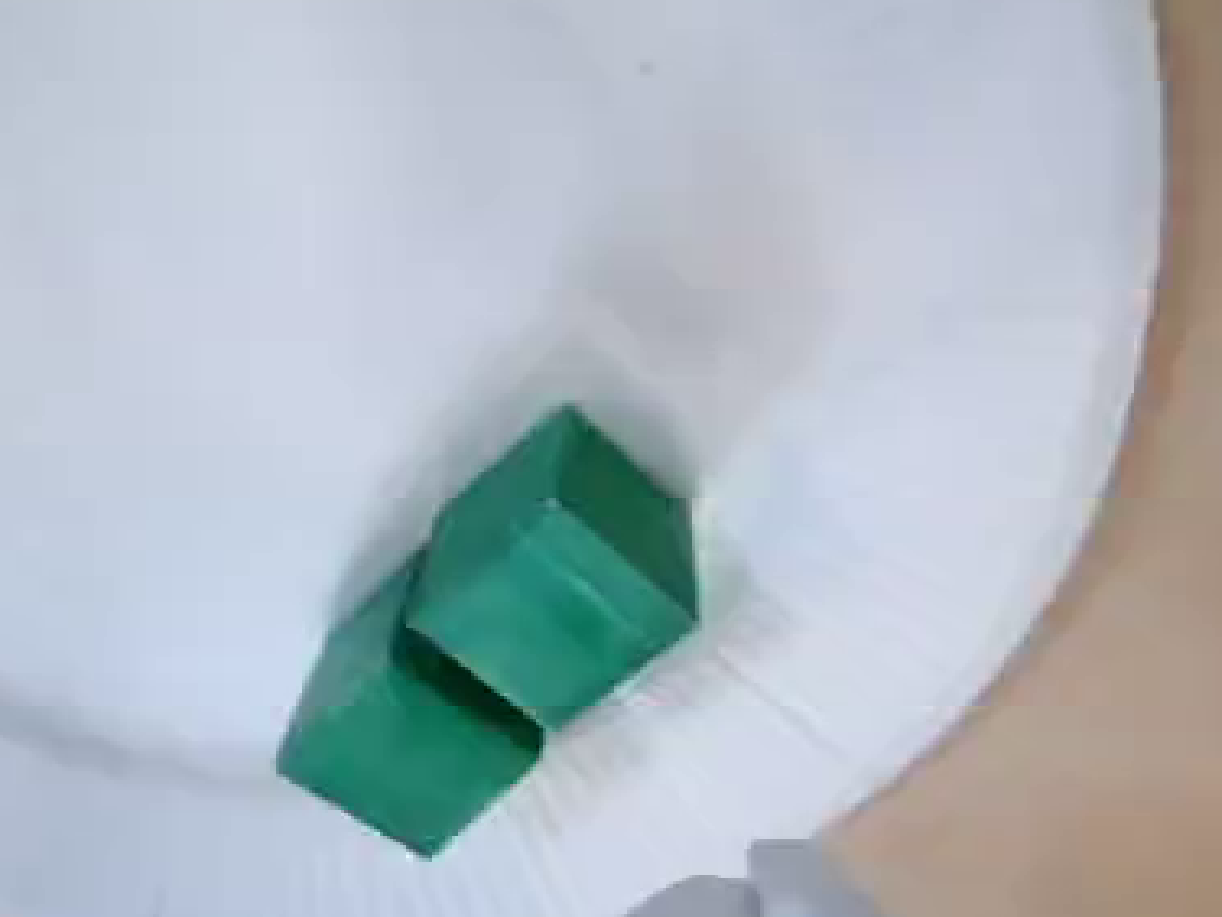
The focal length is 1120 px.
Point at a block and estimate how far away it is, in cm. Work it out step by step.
Position in the image: (401, 736)
Opposite edges: (334, 803), (654, 483)
Size in pixels = sqrt((654 - 334)^2 + (803 - 483)^2) = 453 px
Physical size ≈ 5.7 cm
Distance = focal length * physical size / size in pixels = 1120 * 5.7 / 453 = 14.1 cm
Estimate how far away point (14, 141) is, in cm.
13.1
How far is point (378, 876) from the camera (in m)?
0.18
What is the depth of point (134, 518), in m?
0.15
